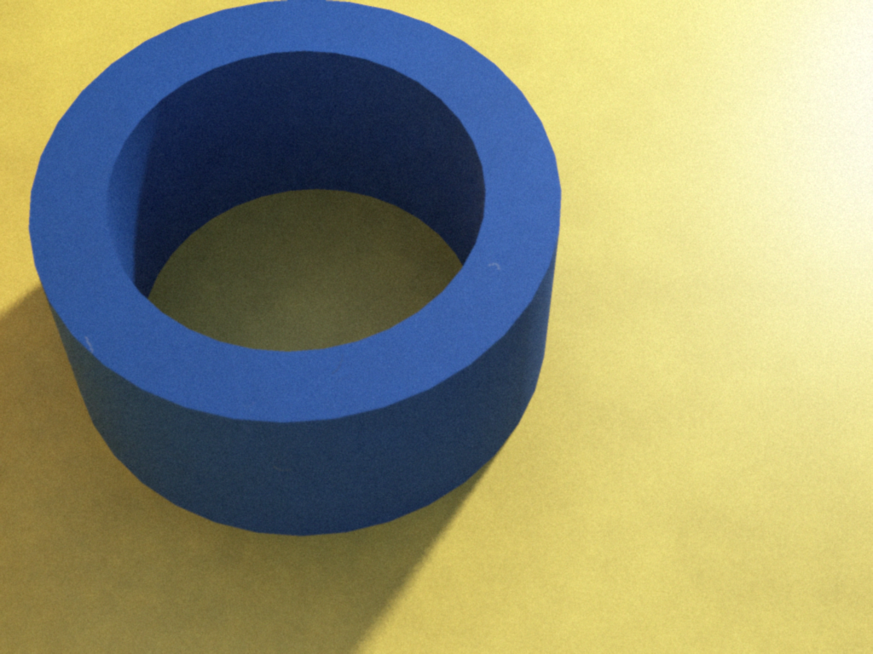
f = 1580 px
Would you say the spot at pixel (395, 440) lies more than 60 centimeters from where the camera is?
Nope
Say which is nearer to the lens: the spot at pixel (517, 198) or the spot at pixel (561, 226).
The spot at pixel (517, 198)
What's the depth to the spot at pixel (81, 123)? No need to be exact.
33 centimeters
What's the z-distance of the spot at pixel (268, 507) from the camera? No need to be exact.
32 centimeters
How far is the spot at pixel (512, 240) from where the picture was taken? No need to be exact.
31 centimeters
